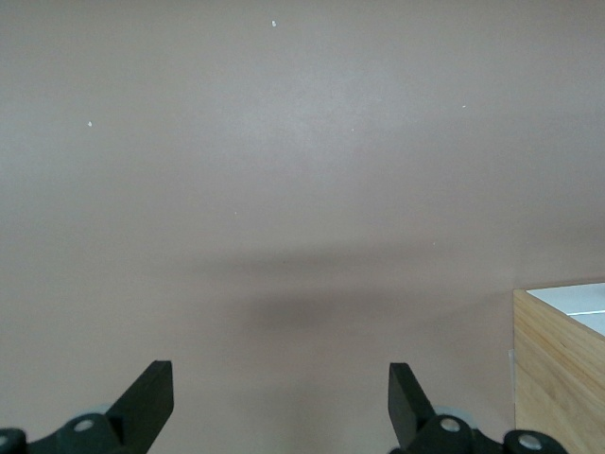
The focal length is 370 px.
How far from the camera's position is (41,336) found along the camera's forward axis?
2.019ft

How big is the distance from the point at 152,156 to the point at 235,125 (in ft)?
0.453

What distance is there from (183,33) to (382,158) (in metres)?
0.343

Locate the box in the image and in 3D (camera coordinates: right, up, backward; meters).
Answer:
(561, 364), at (0.338, -0.177, -0.481)

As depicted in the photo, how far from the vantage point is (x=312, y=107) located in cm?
54.2

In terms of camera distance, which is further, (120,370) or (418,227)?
(120,370)

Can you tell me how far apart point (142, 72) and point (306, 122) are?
25.5cm

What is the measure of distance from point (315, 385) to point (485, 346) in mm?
288

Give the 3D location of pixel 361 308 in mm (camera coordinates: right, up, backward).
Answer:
(90, -125, -591)

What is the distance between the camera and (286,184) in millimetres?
562

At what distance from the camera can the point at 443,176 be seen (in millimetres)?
553

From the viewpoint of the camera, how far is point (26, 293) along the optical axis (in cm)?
60.4

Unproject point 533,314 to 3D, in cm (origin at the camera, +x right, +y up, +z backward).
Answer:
(33.5, -12.2, -53.3)

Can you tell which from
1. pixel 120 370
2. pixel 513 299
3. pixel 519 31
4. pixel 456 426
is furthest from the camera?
pixel 120 370

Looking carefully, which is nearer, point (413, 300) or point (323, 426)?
point (413, 300)

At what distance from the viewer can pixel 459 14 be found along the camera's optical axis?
51.4 cm

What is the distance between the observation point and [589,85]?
0.526 metres

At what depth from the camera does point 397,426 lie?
0.440 feet
